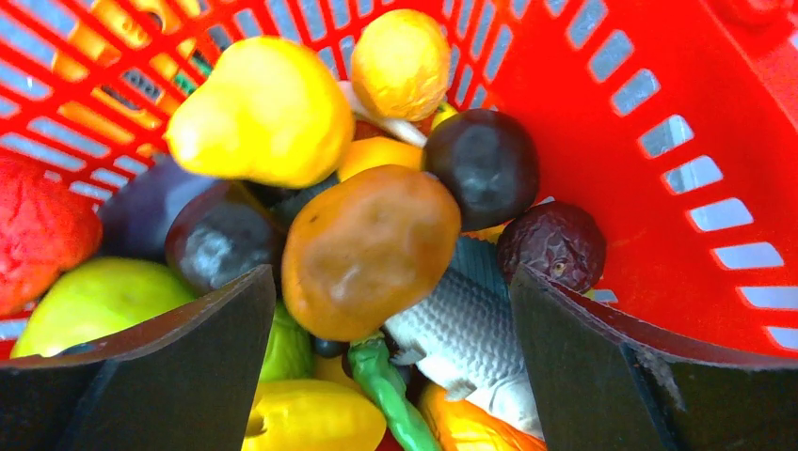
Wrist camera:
Operator: To place the brown fruit seen at (375,229) at the red lumpy fruit seen at (552,241), which direction across the image would it travel, left or right? Answer in JSON.
Robot: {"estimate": "right"}
Operator: Relative position in the image: is the red lumpy fruit seen at (552,241) right or left of the green apple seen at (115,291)? Answer in JSON.
Robot: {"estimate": "right"}
Operator: Looking at this image, is the green apple placed to the right or the left of the grey fish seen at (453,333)? Answer in JSON.
Robot: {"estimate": "left"}
Operator: Compared with 100 mm, is the brown fruit seen at (375,229) narrower? Answer in JSON.
Robot: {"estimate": true}
Operator: Relative to the photo, should the brown fruit seen at (375,229) be pushed down or up so it arrives at the grey fish? Answer in JSON.
Robot: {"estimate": "down"}
Operator: Say whether the red lumpy fruit seen at (552,241) appears up or down from the grey fish in the image. Answer in JSON.
Robot: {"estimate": "up"}
